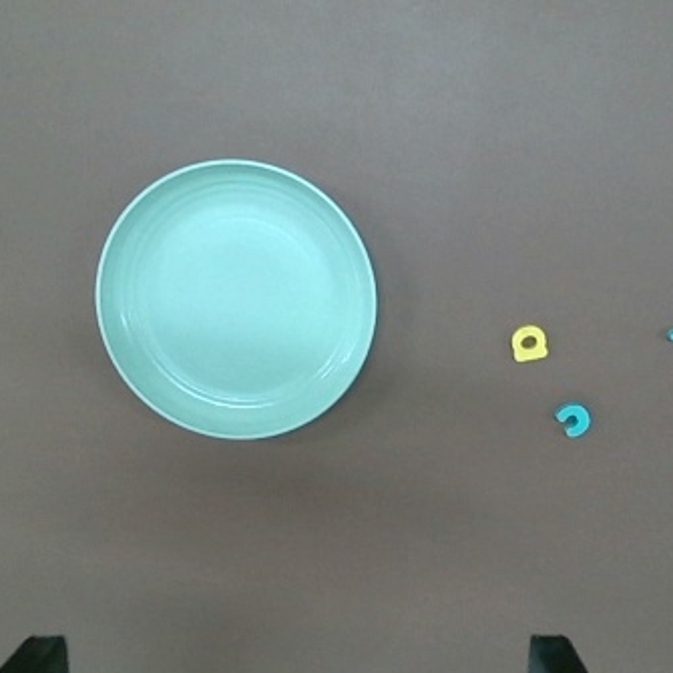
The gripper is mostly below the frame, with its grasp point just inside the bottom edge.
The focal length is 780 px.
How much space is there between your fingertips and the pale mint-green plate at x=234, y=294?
Roughly 0.423 metres

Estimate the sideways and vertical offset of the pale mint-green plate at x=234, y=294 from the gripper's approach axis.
0.074 metres left, 0.073 metres up

